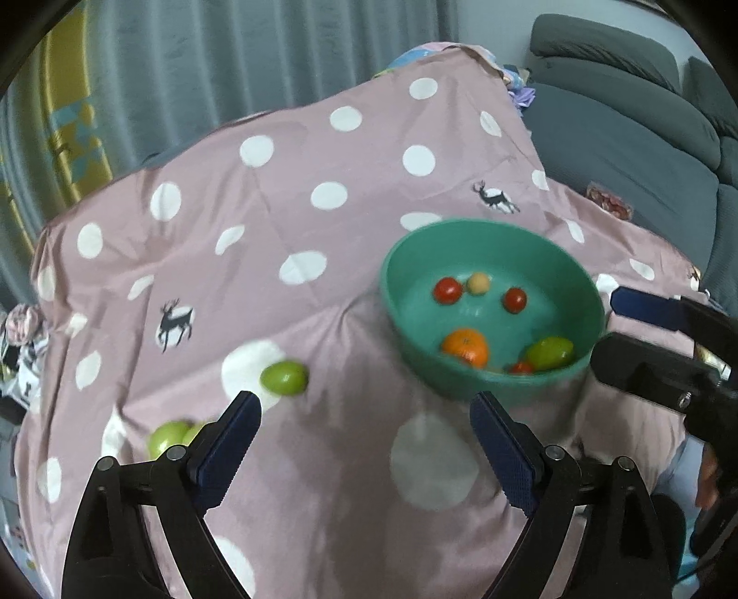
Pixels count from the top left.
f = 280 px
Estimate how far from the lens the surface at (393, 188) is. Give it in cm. 50.8 centimetres
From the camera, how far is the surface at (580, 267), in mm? 217 millimetres
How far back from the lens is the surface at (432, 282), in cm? 30.9 centimetres
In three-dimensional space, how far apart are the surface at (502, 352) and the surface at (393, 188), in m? 0.387 metres
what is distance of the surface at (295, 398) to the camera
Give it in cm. 24.3 centimetres
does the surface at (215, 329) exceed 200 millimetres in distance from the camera yes
